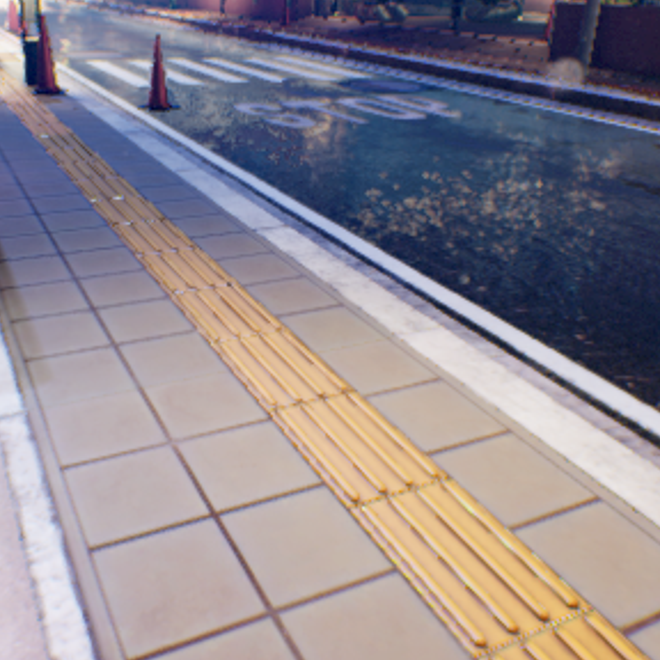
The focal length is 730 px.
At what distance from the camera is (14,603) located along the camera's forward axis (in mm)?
1630

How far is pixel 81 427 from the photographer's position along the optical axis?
7.33 feet

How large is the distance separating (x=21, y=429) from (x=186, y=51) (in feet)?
46.3

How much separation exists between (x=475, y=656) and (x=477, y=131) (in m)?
7.14

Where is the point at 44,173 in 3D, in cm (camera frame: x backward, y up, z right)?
(-482, 110, -199)

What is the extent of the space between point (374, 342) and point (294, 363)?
15.0 inches

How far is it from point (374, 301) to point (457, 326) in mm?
513

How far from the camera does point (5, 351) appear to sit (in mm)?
2606

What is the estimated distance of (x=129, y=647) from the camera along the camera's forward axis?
61.6 inches

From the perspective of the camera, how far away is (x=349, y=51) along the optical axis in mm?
14237

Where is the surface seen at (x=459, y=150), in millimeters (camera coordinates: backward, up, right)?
(-7154, 1777, 1219)

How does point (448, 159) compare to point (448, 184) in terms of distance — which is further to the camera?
point (448, 159)

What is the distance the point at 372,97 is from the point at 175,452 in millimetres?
8663

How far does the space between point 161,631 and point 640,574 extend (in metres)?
1.14

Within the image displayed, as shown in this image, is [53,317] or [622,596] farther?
[53,317]

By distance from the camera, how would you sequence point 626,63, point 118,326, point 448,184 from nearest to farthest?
point 118,326
point 448,184
point 626,63

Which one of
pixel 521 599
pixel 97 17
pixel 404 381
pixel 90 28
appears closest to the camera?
pixel 521 599

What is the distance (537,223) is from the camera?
514 centimetres

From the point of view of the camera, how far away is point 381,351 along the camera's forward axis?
9.31 feet

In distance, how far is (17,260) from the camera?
339 cm

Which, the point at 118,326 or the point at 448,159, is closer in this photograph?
the point at 118,326

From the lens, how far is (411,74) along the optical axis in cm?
1242

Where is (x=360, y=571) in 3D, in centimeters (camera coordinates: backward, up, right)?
(-183, -56, 6)
